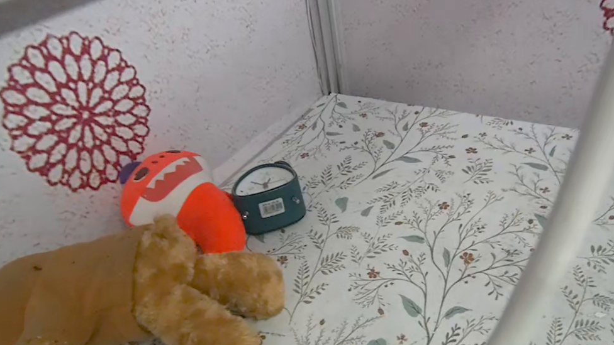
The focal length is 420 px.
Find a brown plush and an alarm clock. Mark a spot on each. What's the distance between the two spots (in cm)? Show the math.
Brown plush: pixel (78, 300), depth ≈ 37.7 cm
Alarm clock: pixel (267, 193), depth ≈ 52.0 cm
Difference in the image plane ≈ 17.4 cm
Depth difference = 52.0 - 37.7 = 14.3 cm
Distance = √(difference in the image plane² + depth difference²) = √(17.4² + 14.3²) = 22.5 cm
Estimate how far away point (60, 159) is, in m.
0.48
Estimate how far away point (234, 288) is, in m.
0.42
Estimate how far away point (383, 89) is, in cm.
84.4
